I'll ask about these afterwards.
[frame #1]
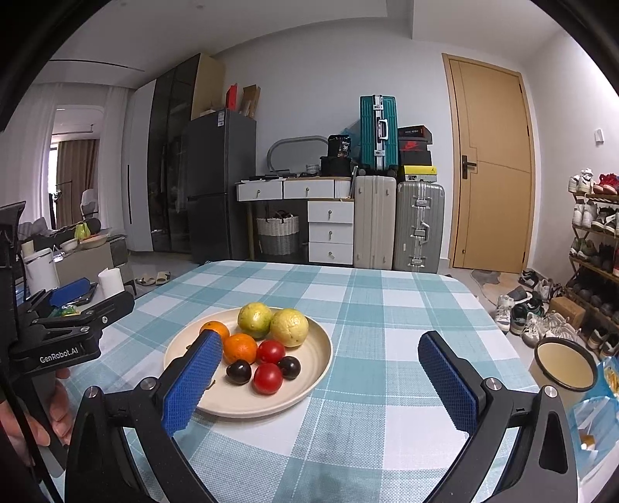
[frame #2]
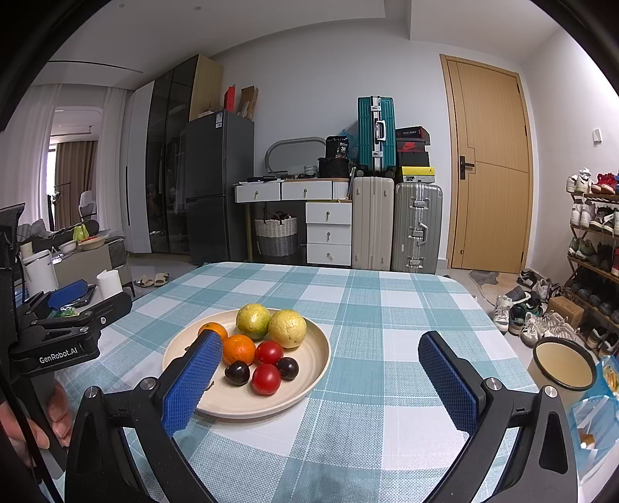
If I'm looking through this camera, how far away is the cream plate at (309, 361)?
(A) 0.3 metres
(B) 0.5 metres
A
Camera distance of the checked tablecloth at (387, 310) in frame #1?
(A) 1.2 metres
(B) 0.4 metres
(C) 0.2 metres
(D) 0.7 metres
B
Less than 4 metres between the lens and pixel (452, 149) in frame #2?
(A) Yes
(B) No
A
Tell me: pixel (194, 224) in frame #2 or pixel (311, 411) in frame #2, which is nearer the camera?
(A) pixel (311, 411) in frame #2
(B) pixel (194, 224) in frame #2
A
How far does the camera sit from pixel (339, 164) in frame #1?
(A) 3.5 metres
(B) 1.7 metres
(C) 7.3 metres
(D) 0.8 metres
B
